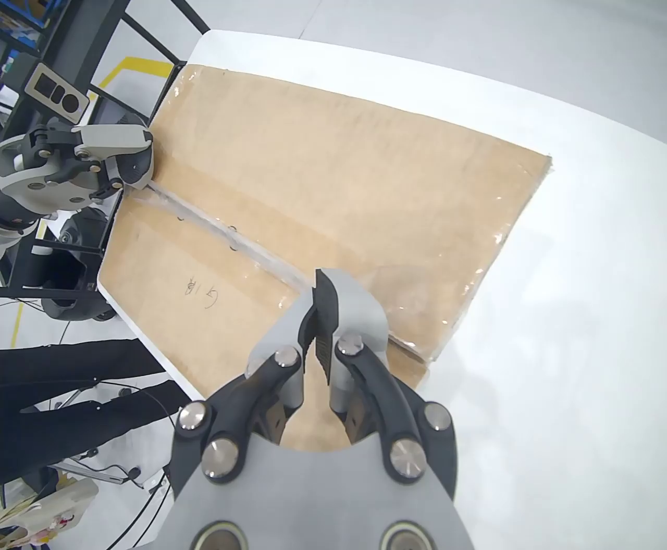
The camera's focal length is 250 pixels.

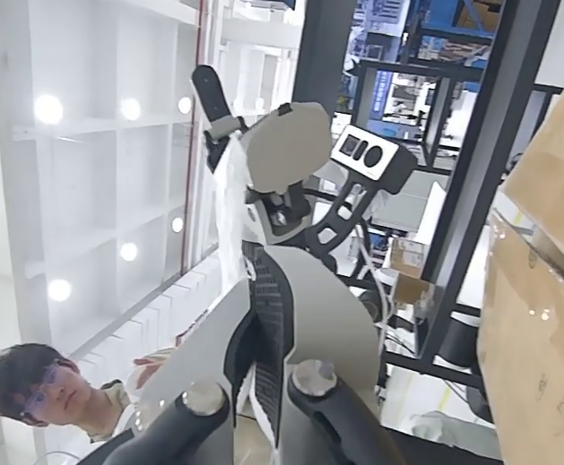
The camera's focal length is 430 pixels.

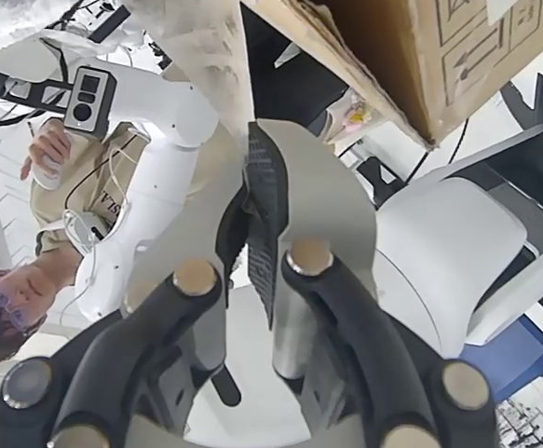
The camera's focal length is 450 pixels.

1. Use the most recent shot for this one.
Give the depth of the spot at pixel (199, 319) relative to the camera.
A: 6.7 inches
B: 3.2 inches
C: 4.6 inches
B
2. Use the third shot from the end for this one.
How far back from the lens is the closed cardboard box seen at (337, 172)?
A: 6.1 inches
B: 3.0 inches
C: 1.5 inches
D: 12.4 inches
A
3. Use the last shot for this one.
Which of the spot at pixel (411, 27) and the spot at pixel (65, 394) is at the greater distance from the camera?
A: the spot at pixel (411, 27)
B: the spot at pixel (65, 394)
A
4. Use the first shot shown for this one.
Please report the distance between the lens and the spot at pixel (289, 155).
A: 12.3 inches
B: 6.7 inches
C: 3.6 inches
B
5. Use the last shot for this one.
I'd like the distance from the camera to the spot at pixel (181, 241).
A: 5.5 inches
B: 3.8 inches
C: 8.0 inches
B
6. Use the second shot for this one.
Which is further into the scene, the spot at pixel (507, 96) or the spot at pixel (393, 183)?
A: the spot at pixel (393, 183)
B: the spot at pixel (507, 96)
B
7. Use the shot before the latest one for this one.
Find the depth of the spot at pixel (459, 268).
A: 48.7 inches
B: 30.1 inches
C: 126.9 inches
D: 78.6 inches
B
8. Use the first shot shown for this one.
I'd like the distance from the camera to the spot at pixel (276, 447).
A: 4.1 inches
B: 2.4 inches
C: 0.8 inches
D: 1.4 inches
B
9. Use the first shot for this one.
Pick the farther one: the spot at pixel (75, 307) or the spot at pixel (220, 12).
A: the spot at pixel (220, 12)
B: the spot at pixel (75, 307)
A
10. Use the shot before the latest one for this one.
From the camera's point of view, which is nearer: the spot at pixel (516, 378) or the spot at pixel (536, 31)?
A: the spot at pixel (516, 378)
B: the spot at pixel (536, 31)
A
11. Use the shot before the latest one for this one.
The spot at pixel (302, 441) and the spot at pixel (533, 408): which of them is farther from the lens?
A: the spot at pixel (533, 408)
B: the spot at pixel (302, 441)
A
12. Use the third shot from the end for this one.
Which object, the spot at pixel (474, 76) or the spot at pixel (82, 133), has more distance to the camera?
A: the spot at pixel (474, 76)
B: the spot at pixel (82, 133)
A
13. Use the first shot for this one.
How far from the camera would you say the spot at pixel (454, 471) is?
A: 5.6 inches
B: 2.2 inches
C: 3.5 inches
B
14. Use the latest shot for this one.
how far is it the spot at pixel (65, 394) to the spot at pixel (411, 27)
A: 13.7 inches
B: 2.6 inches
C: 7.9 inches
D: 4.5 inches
D
